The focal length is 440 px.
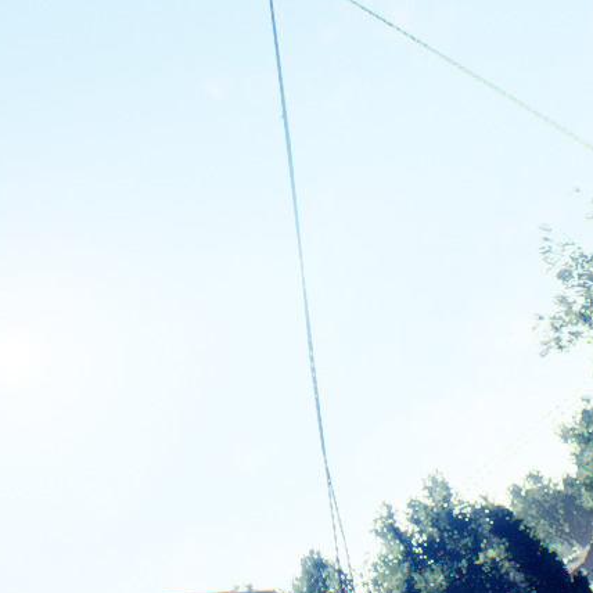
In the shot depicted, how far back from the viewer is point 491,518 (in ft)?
124

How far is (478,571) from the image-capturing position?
35.5 metres

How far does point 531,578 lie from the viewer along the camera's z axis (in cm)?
3503

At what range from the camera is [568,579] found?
37428 mm

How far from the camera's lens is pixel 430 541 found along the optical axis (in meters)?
37.3

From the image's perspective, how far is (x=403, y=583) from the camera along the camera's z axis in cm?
3699

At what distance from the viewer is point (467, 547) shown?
3712cm

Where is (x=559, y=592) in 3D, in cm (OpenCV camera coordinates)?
(1895, 2101, 3434)

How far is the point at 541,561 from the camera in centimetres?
3591

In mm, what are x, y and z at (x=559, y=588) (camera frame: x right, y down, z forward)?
(18802, 20554, 34040)

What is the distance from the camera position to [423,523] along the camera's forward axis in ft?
126
